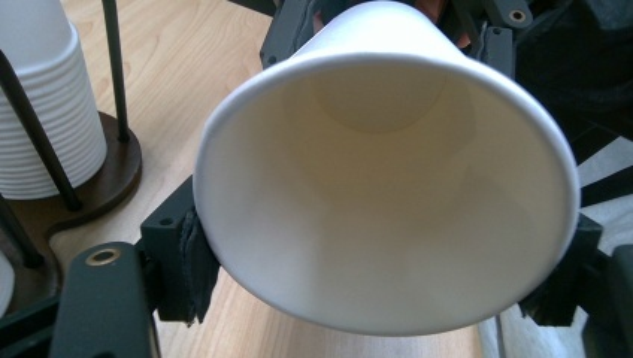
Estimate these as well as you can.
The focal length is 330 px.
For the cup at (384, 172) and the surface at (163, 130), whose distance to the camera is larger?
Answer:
the surface at (163, 130)
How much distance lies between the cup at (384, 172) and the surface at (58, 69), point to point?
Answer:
16.7 centimeters
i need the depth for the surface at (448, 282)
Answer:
7.9 centimeters
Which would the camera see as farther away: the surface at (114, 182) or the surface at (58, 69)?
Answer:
the surface at (114, 182)
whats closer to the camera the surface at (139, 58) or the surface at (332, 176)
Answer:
the surface at (332, 176)
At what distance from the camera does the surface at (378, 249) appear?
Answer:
9.2 centimeters
